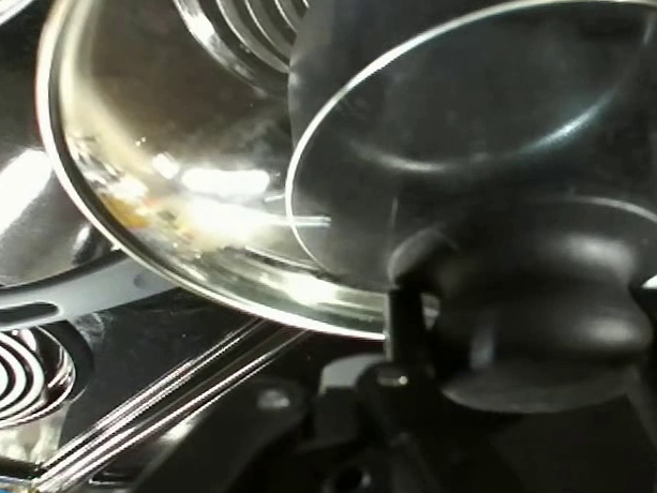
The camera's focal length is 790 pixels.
* **lens-to-spot at pixel (17, 385) distance:** 60 cm.
* **the spot at pixel (192, 399) z distance from camera:** 62 cm.
* **measured depth of the spot at pixel (127, 456):** 72 cm.
* **point-to-point distance the spot at pixel (192, 399)–the spot at pixel (397, 428):** 54 cm.
* **viewer distance to the spot at pixel (63, 206):** 46 cm.
* **distance from camera to the spot at pixel (533, 280):** 15 cm.
* **nearest pick (the spot at pixel (42, 347), the spot at pixel (397, 428)):** The spot at pixel (397, 428).
* **the spot at pixel (63, 206) / the spot at pixel (17, 385) distance:** 20 cm.
